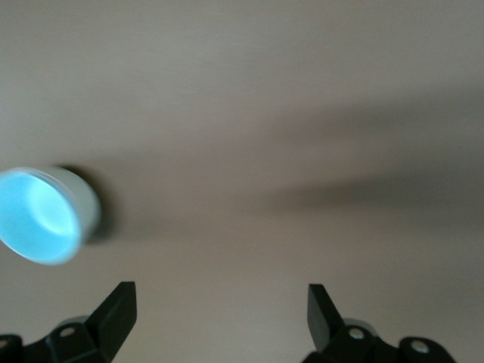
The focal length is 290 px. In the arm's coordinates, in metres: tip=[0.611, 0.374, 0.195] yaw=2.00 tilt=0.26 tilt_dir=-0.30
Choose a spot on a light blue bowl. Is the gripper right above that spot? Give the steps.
Light blue bowl: at (41, 223)
Going straight down, the gripper lands at: (261, 182)
Gap right in the picture ≈ -0.299 m
Gap up in the picture ≈ -0.063 m
Picture right, in the arm's axes = (cos(yaw), sin(yaw)) = (cos(2.00), sin(2.00)) = (-0.416, 0.909)
Picture up, in the arm's axes = (-sin(yaw), cos(yaw)) = (-0.909, -0.416)
Move = gap right × picture right + gap up × picture up = -0.299 × (-0.416, 0.909) + (-0.063) × (-0.909, -0.416) = (0.182, -0.246) m
Goal = tip + move = (0.611, 0.374) + (0.182, -0.246) = (0.793, 0.128) m
Length of the move = √(0.182² + (-0.246)²) = 0.306 m
Lined up (within 0.02 m)? 0.306 ≥ 0.02, so no
